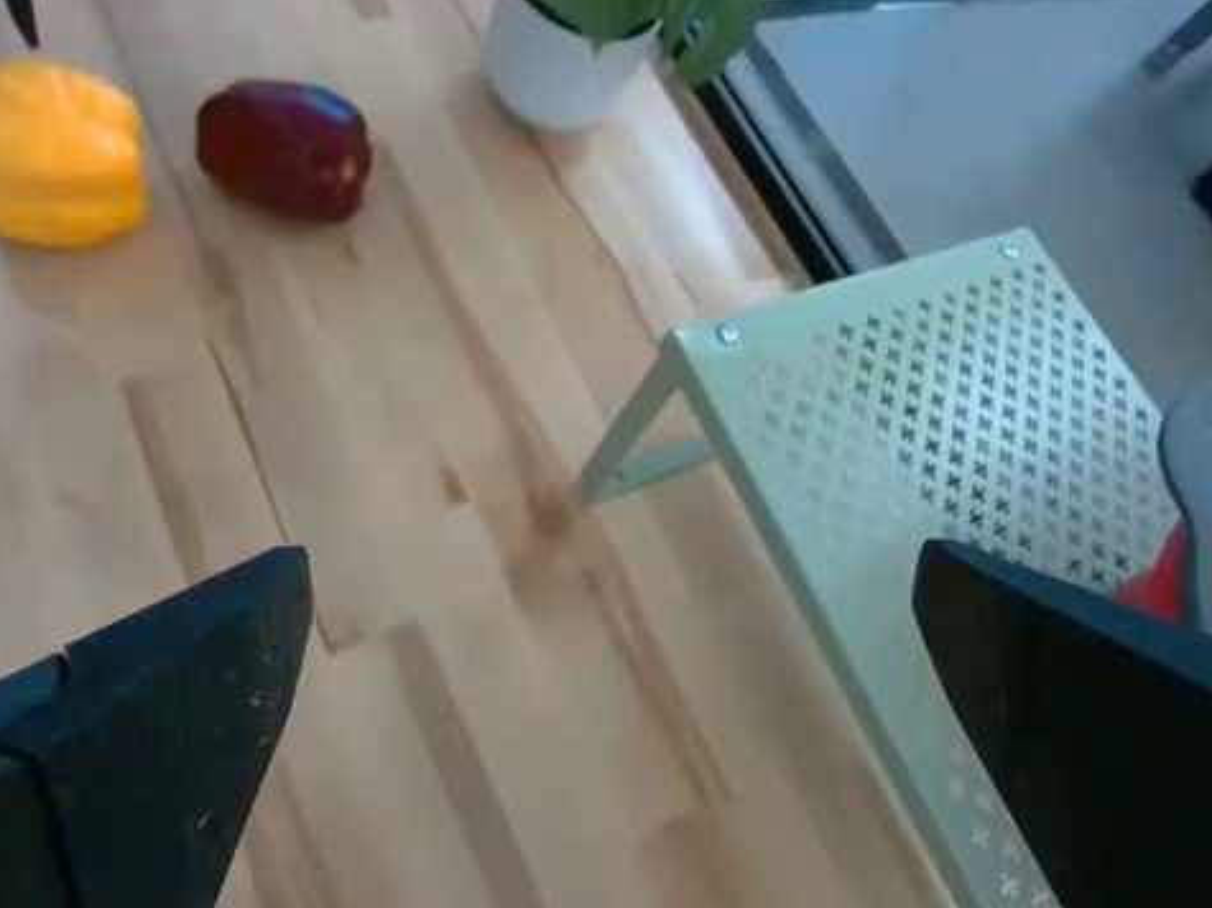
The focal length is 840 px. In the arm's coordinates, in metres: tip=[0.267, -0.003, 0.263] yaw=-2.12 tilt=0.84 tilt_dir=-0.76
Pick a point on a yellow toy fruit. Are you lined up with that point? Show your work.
Yellow toy fruit: pixel (36, 121)
Going straight down, the gripper lands at: (438, 770)
Gap right in the picture ≈ -0.195 m
Gap up in the picture ≈ 0.249 m
Picture right, in the arm's axes = (cos(yaw), sin(yaw)) = (cos(-2.12), sin(-2.12)) = (-0.522, -0.853)
Picture up, in the arm's axes = (-sin(yaw), cos(yaw)) = (0.853, -0.522)
Move = gap right * picture right + gap up * picture up = -0.195 * (-0.522, -0.853) + 0.249 * (0.853, -0.522) = (0.314, 0.036) m
New position = tip + move = (0.267, -0.003) + (0.314, 0.036) = (0.581, 0.033) m
Length of the move = sqrt(0.314^2 + 0.036^2) = 0.316 m
Lined up (within 0.02 m)? 0.316 >= 0.02, so no
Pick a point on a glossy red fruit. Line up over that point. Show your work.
Glossy red fruit: pixel (287, 154)
Going straight down, the gripper lands at: (438, 770)
Gap right in the picture ≈ -0.095 m
Gap up in the picture ≈ 0.270 m
Picture right, in the arm's axes = (cos(yaw), sin(yaw)) = (cos(-2.12), sin(-2.12)) = (-0.522, -0.853)
Picture up, in the arm's axes = (-sin(yaw), cos(yaw)) = (0.853, -0.522)
Move = gap right * picture right + gap up * picture up = -0.095 * (-0.522, -0.853) + 0.270 * (0.853, -0.522) = (0.280, -0.060) m
New position = tip + move = (0.267, -0.003) + (0.280, -0.060) = (0.547, -0.063) m
Length of the move = sqrt(0.280^2 + (-0.060)^2) = 0.286 m
Lined up before moving (within 0.02 m)? 0.286 >= 0.02, so no
